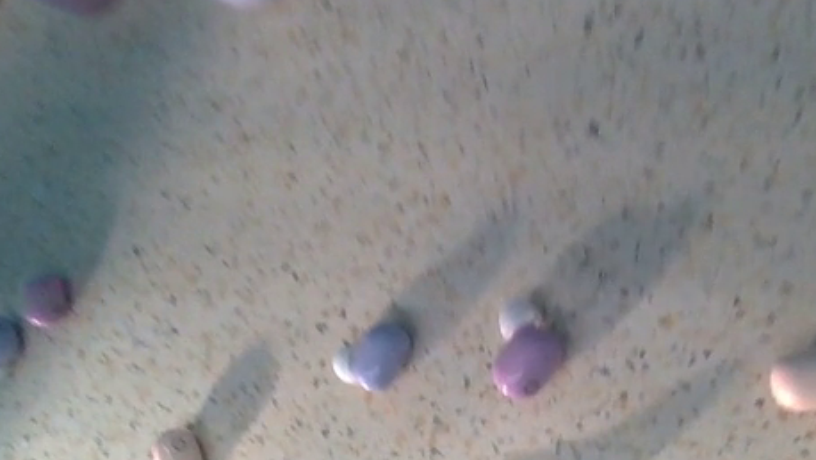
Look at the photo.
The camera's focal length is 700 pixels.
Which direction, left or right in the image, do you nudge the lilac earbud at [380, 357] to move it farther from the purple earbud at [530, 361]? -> Left
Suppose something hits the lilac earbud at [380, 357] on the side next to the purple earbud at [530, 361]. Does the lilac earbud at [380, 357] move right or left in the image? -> Left
